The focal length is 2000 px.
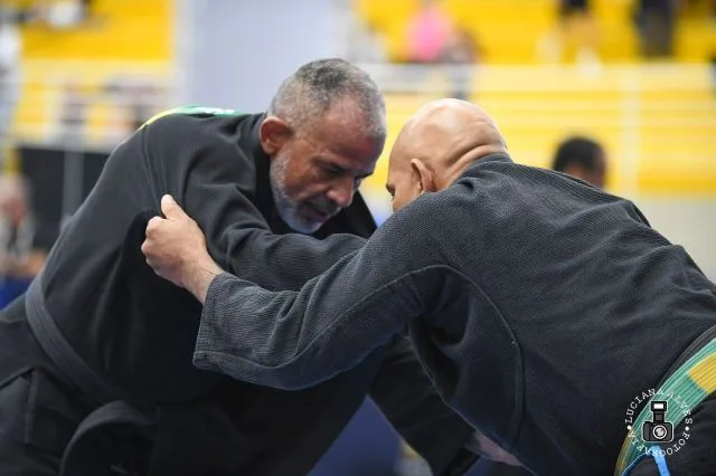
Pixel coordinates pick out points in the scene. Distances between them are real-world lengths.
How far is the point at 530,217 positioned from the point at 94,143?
14.0 metres

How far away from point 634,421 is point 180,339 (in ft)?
4.93

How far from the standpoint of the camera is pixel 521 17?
18.7 m

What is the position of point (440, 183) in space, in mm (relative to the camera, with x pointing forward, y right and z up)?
(3910, 160, 106)

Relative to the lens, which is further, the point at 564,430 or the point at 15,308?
the point at 15,308

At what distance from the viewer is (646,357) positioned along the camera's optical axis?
3.34m

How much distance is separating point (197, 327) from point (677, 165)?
37.3ft

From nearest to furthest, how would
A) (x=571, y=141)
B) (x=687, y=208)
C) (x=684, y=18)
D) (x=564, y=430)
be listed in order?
(x=564, y=430) → (x=571, y=141) → (x=687, y=208) → (x=684, y=18)

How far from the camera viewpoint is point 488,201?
3.57 metres

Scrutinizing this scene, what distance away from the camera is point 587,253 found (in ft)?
11.5

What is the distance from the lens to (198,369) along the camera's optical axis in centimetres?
450

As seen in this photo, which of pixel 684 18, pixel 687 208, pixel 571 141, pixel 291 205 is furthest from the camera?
pixel 684 18

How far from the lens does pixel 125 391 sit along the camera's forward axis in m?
4.58

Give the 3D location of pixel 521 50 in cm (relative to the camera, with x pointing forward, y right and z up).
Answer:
(1846, 151, 173)

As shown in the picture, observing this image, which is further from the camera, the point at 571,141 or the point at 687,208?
the point at 687,208

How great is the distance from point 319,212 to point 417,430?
2.10 ft

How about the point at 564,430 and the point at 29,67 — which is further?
the point at 29,67

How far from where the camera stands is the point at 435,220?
351 cm

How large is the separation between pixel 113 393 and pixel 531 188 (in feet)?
4.45

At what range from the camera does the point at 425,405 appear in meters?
5.05

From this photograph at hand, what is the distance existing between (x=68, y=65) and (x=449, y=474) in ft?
50.2

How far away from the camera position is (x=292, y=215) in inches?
192

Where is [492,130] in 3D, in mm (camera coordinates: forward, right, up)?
(3992, 268, 215)
